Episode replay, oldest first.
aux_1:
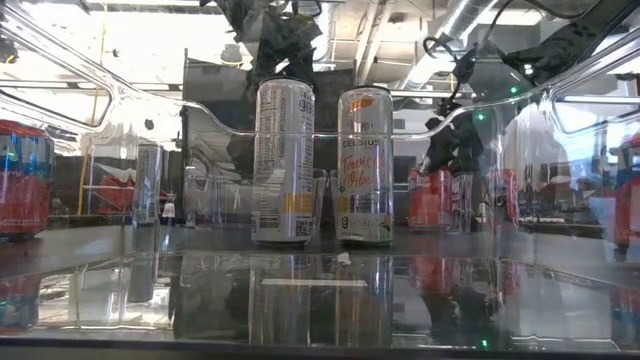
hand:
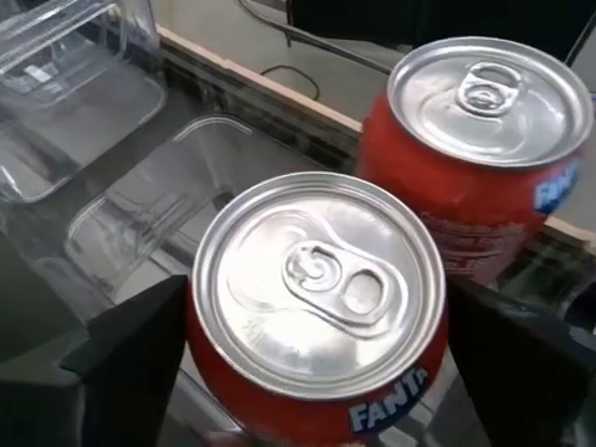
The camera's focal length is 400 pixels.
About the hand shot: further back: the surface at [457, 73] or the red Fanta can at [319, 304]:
the surface at [457, 73]
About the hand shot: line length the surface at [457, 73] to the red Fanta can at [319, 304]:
0.088 m
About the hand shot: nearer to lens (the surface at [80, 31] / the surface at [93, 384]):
the surface at [93, 384]
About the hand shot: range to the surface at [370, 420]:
0.080 m
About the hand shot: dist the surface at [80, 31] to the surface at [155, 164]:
0.093 m
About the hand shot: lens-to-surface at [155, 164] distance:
0.274 m
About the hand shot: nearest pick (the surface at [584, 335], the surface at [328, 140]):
the surface at [584, 335]
